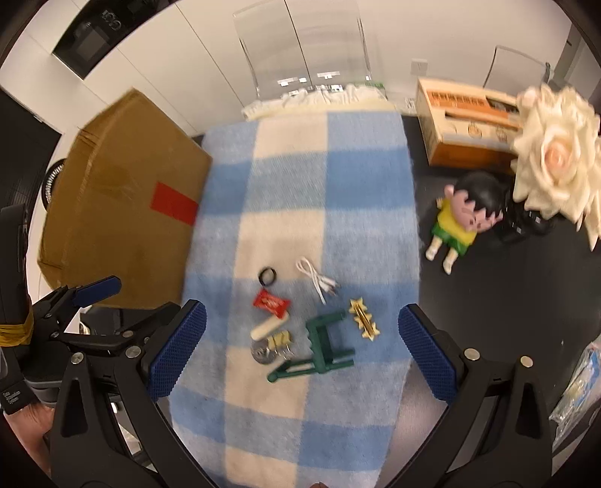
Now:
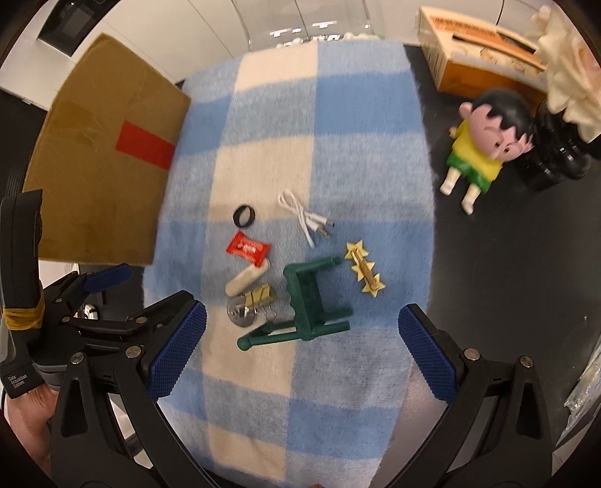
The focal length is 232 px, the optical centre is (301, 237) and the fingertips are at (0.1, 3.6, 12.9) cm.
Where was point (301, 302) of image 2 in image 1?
[318, 344]
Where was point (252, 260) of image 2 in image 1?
[275, 313]
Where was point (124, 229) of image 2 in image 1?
[157, 278]
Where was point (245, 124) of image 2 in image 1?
[265, 193]
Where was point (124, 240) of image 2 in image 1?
[157, 287]
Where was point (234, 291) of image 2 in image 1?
[259, 336]
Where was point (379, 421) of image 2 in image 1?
[377, 437]
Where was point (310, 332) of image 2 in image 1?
[324, 366]
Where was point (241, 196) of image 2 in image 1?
[264, 259]
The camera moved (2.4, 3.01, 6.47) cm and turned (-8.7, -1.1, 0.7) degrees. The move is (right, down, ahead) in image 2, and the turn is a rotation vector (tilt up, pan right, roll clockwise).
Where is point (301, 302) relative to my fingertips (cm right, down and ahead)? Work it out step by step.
Same point in image 1: (318, 344)
Lens distortion: too large to triangulate
Estimated depth ~ 17.2 cm
Right of the camera ~ 0.0 cm
Down from the camera ~ 5.0 cm
From the fingertips = (right, down, depth) - fingertips = (0.0, 5.0, 17.2) - (0.1, 3.6, 12.9) = (-0.1, 1.4, 4.3) cm
Between the fingers? no
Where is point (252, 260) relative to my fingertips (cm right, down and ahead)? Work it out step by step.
Same point in image 1: (275, 313)
Lens distortion: small
Corrected for the turn = (275, 313) rotated by (8.7, 1.1, -0.7) degrees = (281, 276)
Parallax in x = 281 - 252 = 29 px
Pixels from centre = 281 - 301 = -20 px
Depth = (focal length * move right - pixels from centre * move ahead) / parallax = (232 * 2.4 - (-20) * 6.47) / 29 = (556.8 - (-129.4)) / 29 = 686.2 / 29 = 23.7 cm
Right of the camera = (x - centre x) * depth / focal length = (252 - 301) * 23.7 / 232 = -5.0 cm
Down from the camera = (y - centre y) * depth / focal length = (260 - 237) * 23.7 / 232 = 2.3 cm
From the fingertips = (right, down, depth) - fingertips = (-5.0, 2.3, 23.7) - (0.1, 3.6, 12.9) = (-5.1, -1.3, 10.8) cm
Between the fingers? no
